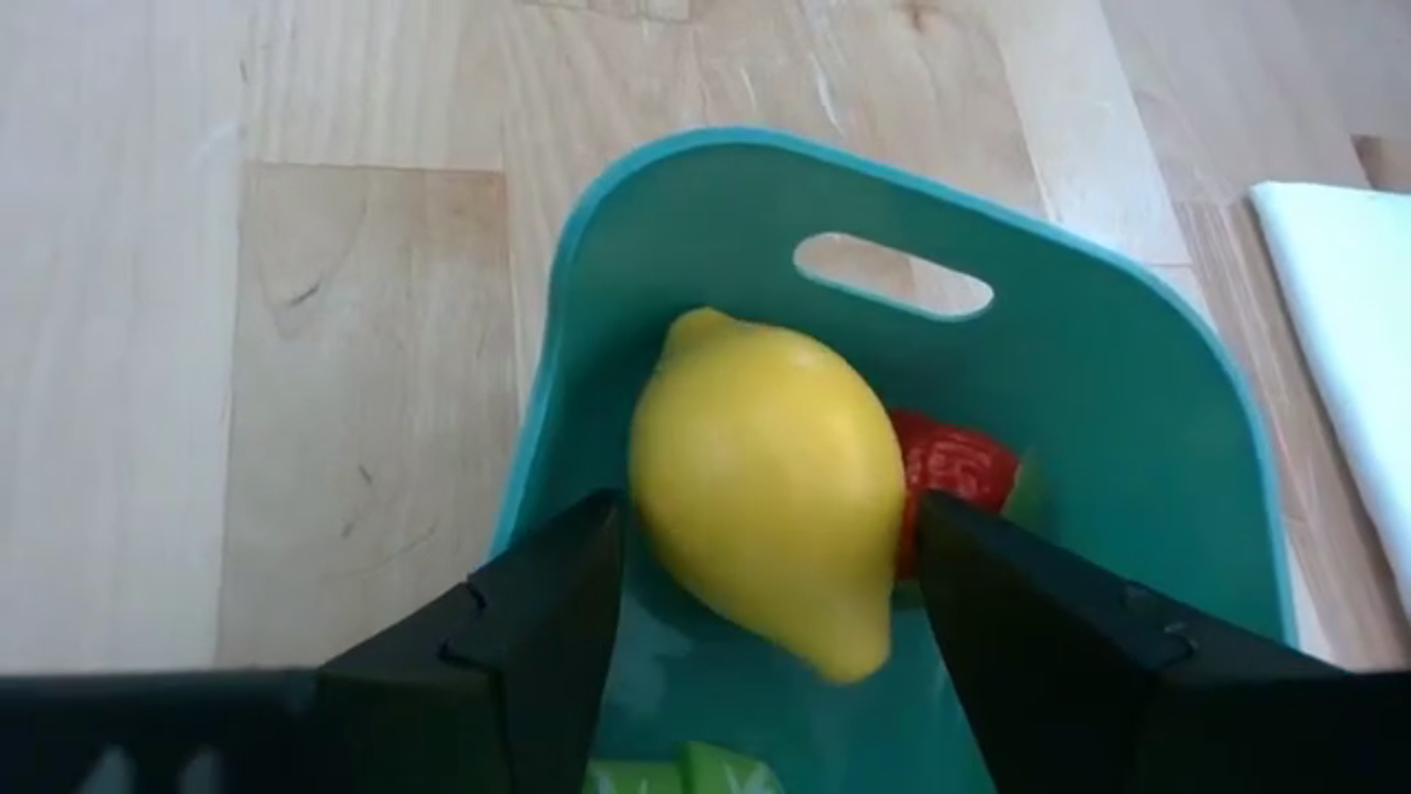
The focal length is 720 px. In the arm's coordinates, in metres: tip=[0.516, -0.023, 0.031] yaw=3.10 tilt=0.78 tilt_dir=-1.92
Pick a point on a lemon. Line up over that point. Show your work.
Lemon: at (768, 519)
Spot straight below the gripper: (777, 529)
Offset right in the image ≈ -0.005 m
Offset up in the image ≈ -0.001 m
Image right, in the arm's axes = (cos(yaw), sin(yaw)) = (cos(3.10), sin(3.10)) = (-0.999, 0.042)
Image up, in the arm's axes = (-sin(yaw), cos(yaw)) = (-0.042, -0.999)
Move = offset right × image right + offset up × image up = -0.005 × (-0.999, 0.042) + (-0.001) × (-0.042, -0.999) = (0.005, 0.001) m
Goal = tip + move = (0.516, -0.023) + (0.005, 0.001) = (0.521, -0.022) m
Length of the move = √(0.005² + 0.001²) = 0.005 m
Lined up before the move (within 0.02 m)? 0.005 < 0.02, so yes
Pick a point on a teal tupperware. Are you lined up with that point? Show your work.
Teal tupperware: at (1103, 376)
Spot straight below the gripper: (777, 529)
Offset right in the image ≈ 0.050 m
Offset up in the image ≈ 0.023 m
Image right, in the arm's axes = (cos(yaw), sin(yaw)) = (cos(3.10), sin(3.10)) = (-0.999, 0.042)
Image up, in the arm's axes = (-sin(yaw), cos(yaw)) = (-0.042, -0.999)
Move = offset right × image right + offset up × image up = 0.050 × (-0.999, 0.042) + 0.023 × (-0.042, -0.999) = (-0.051, -0.021) m
Goal = tip + move = (0.516, -0.023) + (-0.051, -0.021) = (0.465, -0.044) m
Length of the move = √((-0.051)² + (-0.021)²) = 0.055 m
Lined up (within 0.02 m)? 0.055 ≥ 0.02, so no
